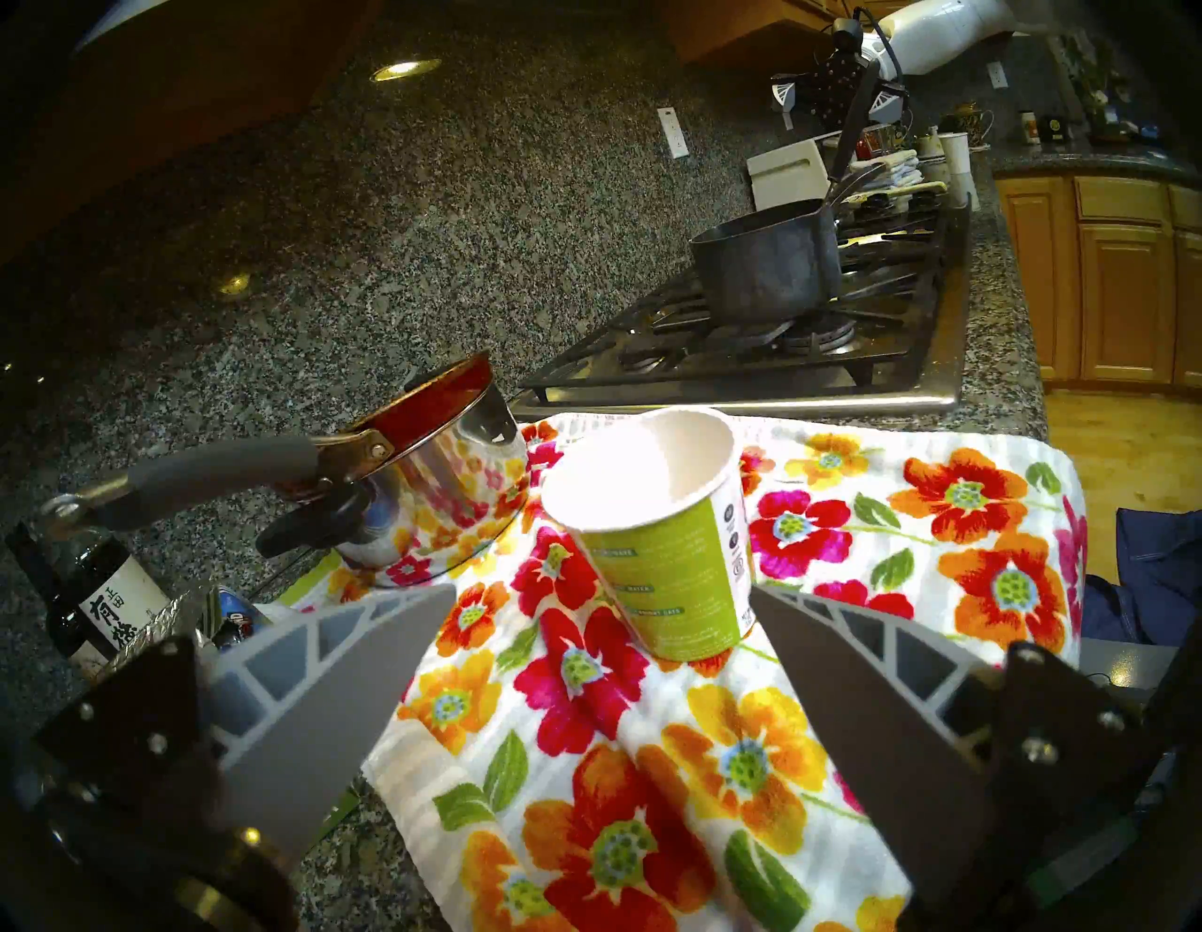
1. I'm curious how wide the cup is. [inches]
About 3 inches.
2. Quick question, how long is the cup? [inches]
Around 4 inches, longest side.
